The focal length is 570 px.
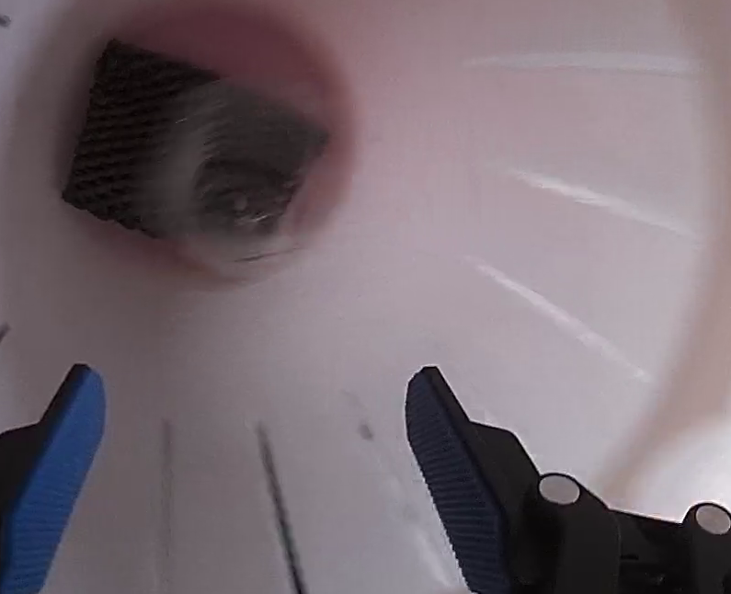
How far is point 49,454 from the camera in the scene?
7.7 cm

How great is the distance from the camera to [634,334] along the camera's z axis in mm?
168

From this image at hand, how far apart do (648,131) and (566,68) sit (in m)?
0.03

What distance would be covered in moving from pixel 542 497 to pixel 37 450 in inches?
3.04

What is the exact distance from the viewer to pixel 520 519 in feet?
0.25

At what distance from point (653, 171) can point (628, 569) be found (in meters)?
0.12

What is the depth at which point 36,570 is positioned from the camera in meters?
0.07

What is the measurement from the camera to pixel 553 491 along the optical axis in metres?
0.08

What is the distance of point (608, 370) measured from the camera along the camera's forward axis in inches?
6.89

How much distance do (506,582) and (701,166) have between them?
0.399 ft

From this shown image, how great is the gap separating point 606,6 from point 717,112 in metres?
0.04

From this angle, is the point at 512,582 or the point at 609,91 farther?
the point at 609,91

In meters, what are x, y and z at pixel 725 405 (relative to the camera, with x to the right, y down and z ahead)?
(0.108, 0.033, 0.141)

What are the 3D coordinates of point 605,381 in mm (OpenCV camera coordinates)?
(80, 29, 175)

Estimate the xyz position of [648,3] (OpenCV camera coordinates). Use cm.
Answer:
(7.2, -6.7, 11.2)

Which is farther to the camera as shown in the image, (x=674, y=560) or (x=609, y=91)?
(x=609, y=91)

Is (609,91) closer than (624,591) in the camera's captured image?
No

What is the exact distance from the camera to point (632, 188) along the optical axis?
0.16m

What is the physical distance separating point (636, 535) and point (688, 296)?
3.92 inches

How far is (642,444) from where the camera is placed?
0.539 ft

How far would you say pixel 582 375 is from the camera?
0.590 ft
